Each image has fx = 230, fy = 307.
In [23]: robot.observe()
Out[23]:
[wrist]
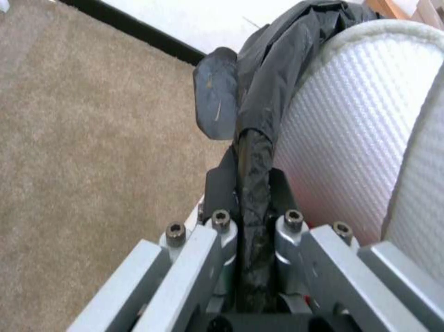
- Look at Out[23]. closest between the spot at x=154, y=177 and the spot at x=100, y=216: the spot at x=100, y=216
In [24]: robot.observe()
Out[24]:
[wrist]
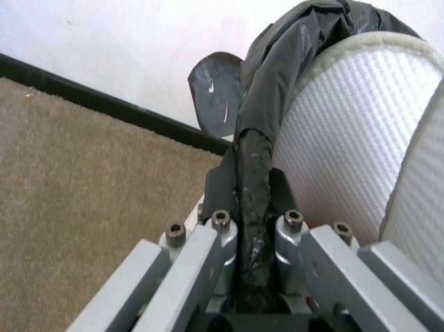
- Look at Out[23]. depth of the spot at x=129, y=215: 51.8 centimetres
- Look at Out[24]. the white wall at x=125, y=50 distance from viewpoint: 42.8 centimetres
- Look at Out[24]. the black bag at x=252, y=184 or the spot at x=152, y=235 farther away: the spot at x=152, y=235
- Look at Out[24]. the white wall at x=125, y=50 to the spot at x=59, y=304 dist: 36.8 centimetres
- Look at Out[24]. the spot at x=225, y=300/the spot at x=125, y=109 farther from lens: the spot at x=125, y=109
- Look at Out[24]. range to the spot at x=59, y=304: 39.5 centimetres
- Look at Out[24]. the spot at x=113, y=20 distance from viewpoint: 38.3 centimetres
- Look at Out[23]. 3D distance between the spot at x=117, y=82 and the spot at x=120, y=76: 2.3 centimetres
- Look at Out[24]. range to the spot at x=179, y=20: 37.6 centimetres
